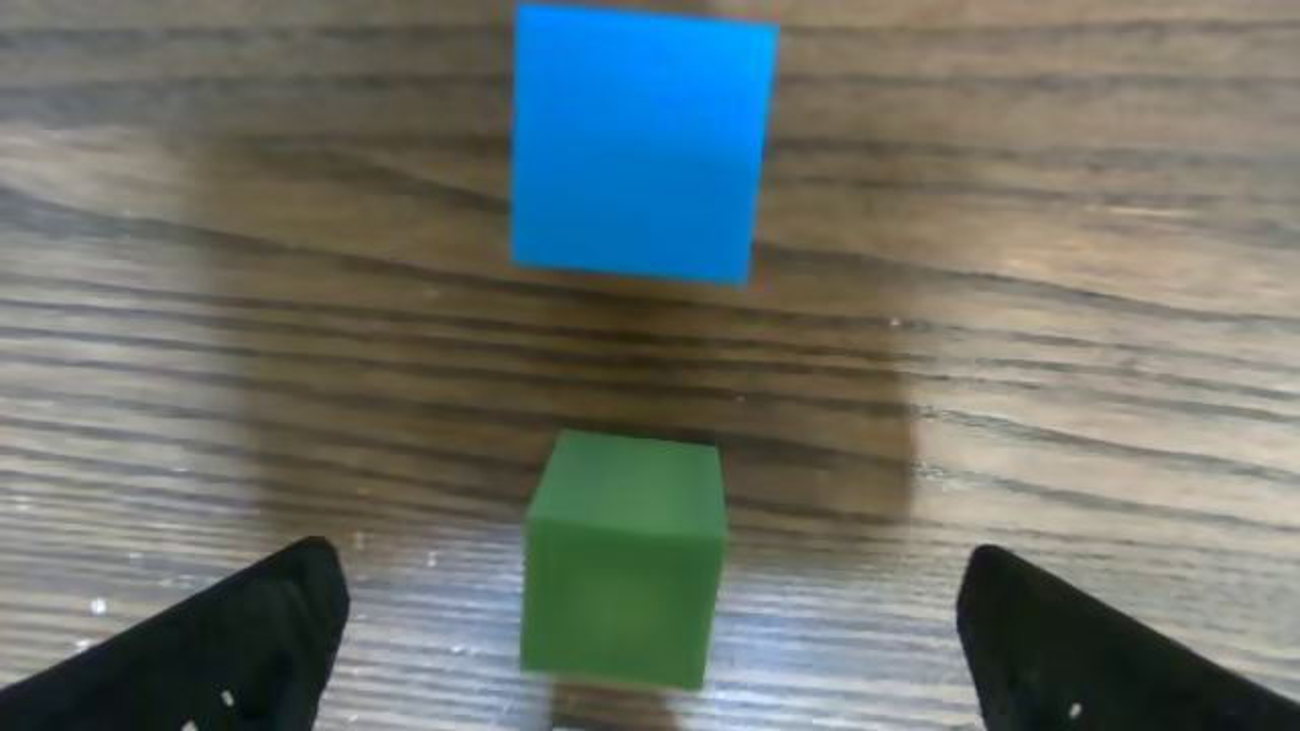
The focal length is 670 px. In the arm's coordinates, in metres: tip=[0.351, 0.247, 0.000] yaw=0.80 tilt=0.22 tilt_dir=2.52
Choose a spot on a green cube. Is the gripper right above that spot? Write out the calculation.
Green cube: at (624, 559)
Spot straight below the gripper: (648, 576)
Error right in the picture ≈ -0.003 m
Error up in the picture ≈ 0.009 m
Picture right, in the arm's axes = (cos(yaw), sin(yaw)) = (cos(0.80), sin(0.80)) = (0.697, 0.717)
Picture up, in the arm's axes = (-sin(yaw), cos(yaw)) = (-0.717, 0.697)
Move = error right * picture right + error up * picture up = -0.003 * (0.697, 0.717) + 0.009 * (-0.717, 0.697) = (-0.009, 0.004) m
Goal = tip + move = (0.351, 0.247) + (-0.009, 0.004) = (0.342, 0.251) m
Distance to move = sqrt((-0.009)^2 + 0.004^2) = 0.010 m
Lined up (within 0.02 m)? 0.010 < 0.02, so yes
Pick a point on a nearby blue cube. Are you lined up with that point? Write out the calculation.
Nearby blue cube: at (640, 141)
Spot straight below the gripper: (648, 576)
Error right in the picture ≈ -0.002 m
Error up in the picture ≈ 0.061 m
Picture right, in the arm's axes = (cos(yaw), sin(yaw)) = (cos(0.80), sin(0.80)) = (0.697, 0.717)
Picture up, in the arm's axes = (-sin(yaw), cos(yaw)) = (-0.717, 0.697)
Move = error right * picture right + error up * picture up = -0.002 * (0.697, 0.717) + 0.061 * (-0.717, 0.697) = (-0.045, 0.041) m
Goal = tip + move = (0.351, 0.247) + (-0.045, 0.041) = (0.306, 0.288) m
Distance to move = sqrt((-0.045)^2 + 0.041^2) = 0.061 m
Lined up (within 0.02 m)? 0.061 >= 0.02, so no
